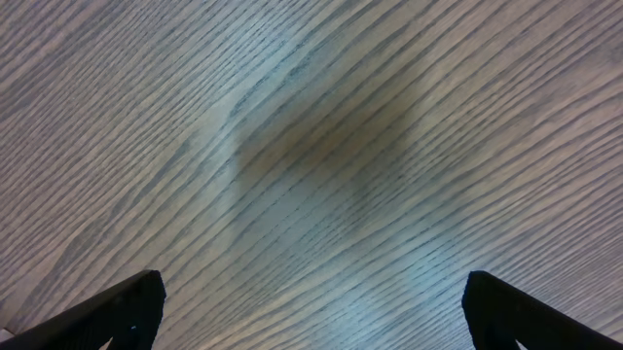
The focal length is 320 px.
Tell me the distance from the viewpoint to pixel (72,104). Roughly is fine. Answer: about 8 inches
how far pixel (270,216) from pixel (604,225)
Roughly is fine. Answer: about 9 inches
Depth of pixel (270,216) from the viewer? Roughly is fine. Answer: about 8 inches
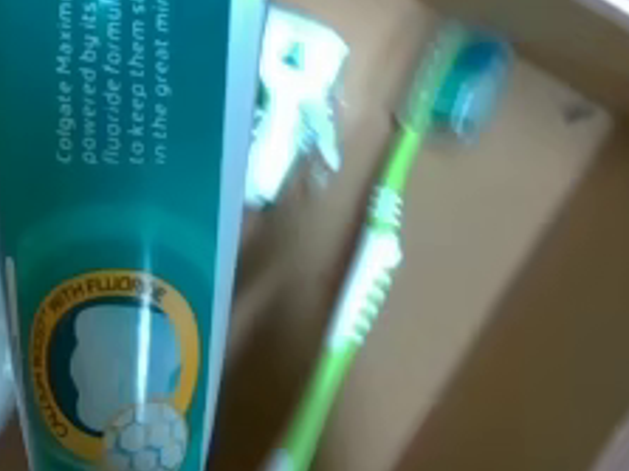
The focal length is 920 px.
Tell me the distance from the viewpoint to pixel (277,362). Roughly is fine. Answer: about 12 inches
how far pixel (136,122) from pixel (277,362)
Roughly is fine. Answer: about 10 inches
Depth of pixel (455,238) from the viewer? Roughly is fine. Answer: about 13 inches
